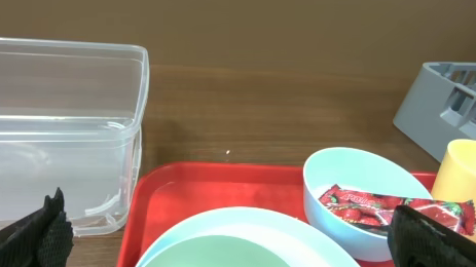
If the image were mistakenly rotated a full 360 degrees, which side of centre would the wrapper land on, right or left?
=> right
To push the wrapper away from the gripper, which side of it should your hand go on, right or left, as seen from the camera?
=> left
